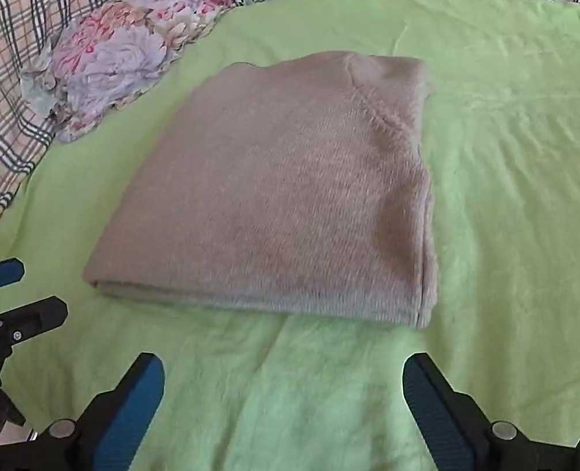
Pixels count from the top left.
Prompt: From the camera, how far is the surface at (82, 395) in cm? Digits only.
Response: 19.2

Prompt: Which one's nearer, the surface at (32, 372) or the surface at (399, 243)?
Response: surface at (399, 243)

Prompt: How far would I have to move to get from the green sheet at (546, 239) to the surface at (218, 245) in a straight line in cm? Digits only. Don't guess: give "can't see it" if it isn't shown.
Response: 20.1

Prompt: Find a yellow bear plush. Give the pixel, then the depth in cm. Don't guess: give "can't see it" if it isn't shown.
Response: can't see it

